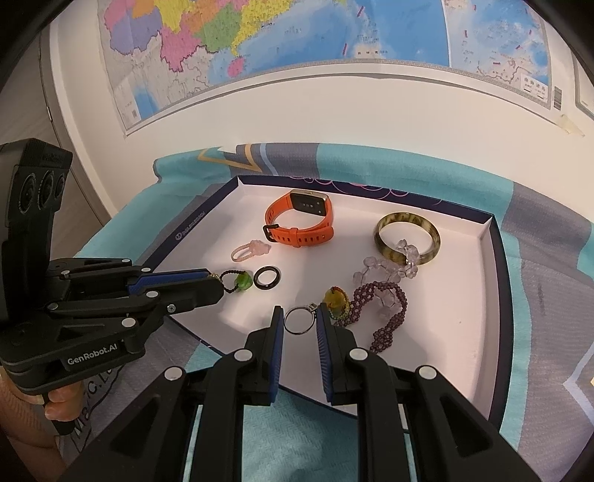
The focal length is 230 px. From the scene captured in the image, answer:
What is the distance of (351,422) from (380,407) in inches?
2.94

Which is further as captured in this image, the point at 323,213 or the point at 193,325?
the point at 323,213

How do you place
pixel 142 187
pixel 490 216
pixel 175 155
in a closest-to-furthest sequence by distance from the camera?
pixel 490 216
pixel 175 155
pixel 142 187

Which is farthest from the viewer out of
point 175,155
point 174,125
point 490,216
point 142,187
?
point 142,187

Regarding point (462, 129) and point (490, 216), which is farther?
point (462, 129)

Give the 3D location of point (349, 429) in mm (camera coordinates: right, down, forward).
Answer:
(30, 101, 101)

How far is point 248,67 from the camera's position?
0.754ft

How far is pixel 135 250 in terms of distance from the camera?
25.9 cm

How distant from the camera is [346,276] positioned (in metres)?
0.176

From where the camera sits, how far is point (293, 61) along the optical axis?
20.5cm

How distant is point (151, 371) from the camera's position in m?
0.142

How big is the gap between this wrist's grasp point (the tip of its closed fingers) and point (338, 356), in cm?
5.1

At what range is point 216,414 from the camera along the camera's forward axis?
5.0cm

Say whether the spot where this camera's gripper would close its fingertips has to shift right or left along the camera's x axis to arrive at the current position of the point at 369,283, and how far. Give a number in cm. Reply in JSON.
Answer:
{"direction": "right", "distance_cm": 4.9}

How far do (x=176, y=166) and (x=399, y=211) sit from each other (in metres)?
0.445

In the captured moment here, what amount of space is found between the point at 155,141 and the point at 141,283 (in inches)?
19.92

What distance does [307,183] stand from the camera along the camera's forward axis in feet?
0.774

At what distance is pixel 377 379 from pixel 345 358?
0.051 ft

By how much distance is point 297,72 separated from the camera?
0.215 meters

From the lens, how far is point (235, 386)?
63mm

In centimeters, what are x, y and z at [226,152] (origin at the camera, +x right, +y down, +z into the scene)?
(-12.0, -17.3, 33.9)

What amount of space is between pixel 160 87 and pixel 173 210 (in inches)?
11.26

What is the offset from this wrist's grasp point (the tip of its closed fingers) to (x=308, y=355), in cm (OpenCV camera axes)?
(0.5, 2.8, 1.0)

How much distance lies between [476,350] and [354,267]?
0.388 ft

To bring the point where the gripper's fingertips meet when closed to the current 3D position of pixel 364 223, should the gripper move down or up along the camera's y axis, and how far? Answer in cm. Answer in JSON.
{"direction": "up", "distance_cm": 6.9}

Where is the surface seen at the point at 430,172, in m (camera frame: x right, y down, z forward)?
(0.149, -0.095, 0.215)
